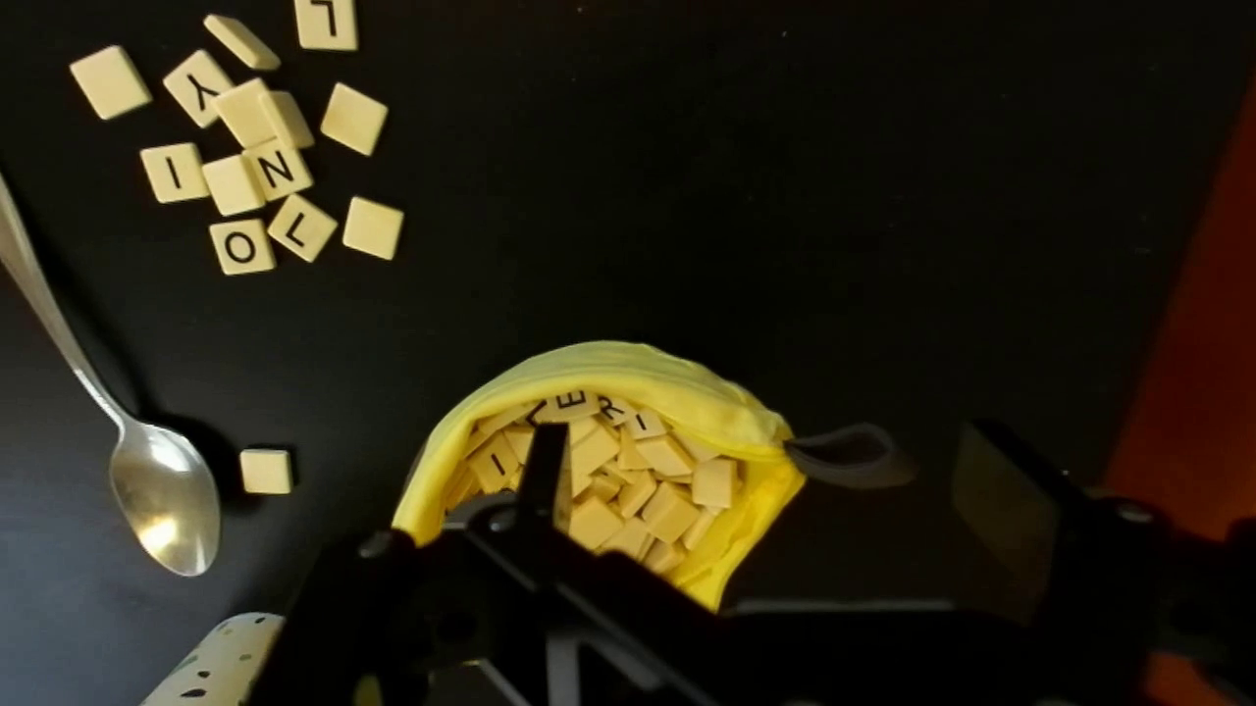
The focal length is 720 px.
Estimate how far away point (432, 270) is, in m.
0.275
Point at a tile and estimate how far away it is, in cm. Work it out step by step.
Position in the image: (106, 75)
Endpoints: (87, 97), (134, 68)
Span in the image = √((134 - 87)² + (97 - 68)²) = 55 px
Real span ≈ 2.0 cm
Depth = focal length × real span / span in the image = 720 × 2.0 / 55 = 26.2 cm
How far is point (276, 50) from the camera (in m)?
0.247
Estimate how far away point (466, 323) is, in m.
0.282
